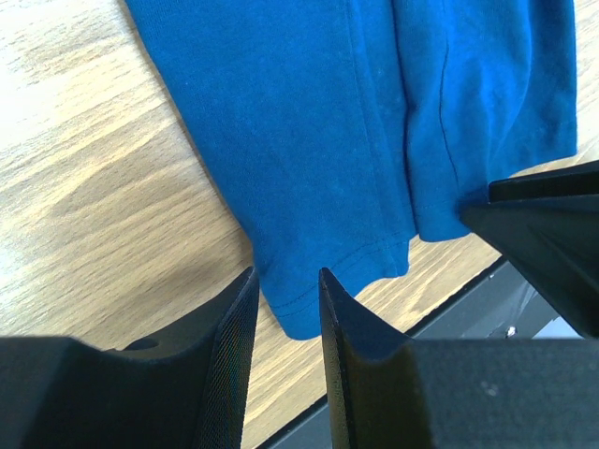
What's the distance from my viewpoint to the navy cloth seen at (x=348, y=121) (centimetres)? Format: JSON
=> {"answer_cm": 16.4}
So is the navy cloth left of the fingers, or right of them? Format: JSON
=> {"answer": "right"}
